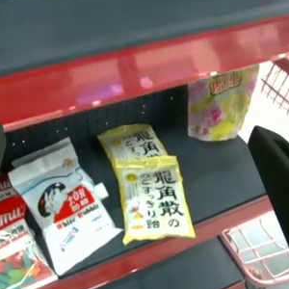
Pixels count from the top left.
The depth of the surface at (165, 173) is 0.67 metres.
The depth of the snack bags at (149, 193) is 0.63 metres.
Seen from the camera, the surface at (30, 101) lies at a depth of 0.24 metres.
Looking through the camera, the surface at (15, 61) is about 0.23 metres away.
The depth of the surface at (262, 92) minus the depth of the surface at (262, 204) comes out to 0.11 metres.
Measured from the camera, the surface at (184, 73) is 0.29 metres away.
